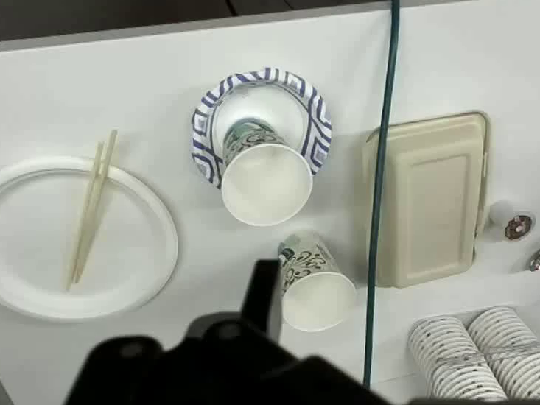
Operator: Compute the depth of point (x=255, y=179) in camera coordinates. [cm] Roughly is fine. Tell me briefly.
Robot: It's 53 centimeters away.
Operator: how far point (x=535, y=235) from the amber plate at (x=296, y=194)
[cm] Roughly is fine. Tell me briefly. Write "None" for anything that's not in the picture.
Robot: None
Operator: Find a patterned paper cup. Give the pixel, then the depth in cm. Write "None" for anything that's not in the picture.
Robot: (x=317, y=300), 62 centimeters
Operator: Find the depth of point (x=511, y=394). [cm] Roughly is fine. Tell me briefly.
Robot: Close to 70 centimeters.
